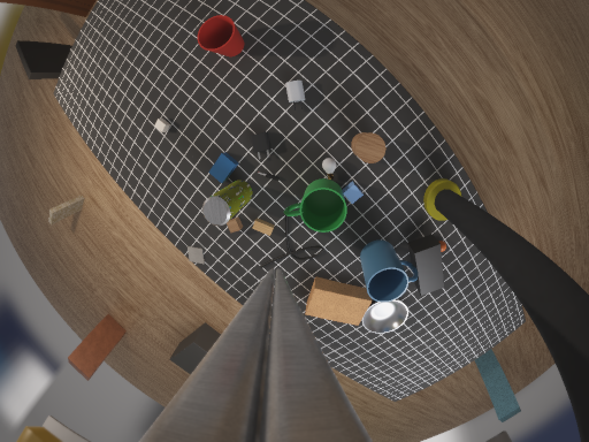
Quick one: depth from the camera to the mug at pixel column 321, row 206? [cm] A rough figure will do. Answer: 49 cm
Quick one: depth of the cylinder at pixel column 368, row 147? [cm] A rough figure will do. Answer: 37 cm
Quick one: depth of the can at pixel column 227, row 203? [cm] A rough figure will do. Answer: 38 cm
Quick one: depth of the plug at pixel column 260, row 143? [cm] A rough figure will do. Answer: 44 cm
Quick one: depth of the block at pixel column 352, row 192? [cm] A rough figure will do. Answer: 45 cm
